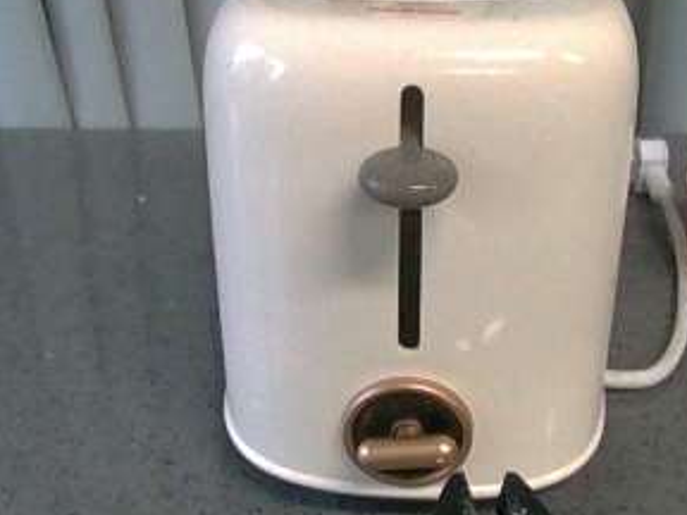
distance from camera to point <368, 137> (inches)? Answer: 9.6
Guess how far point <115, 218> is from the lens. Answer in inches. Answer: 20.3
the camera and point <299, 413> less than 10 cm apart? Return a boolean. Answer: false
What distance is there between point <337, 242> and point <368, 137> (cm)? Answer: 3.1
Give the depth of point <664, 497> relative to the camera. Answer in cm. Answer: 31.3
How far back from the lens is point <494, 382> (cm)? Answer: 27.6
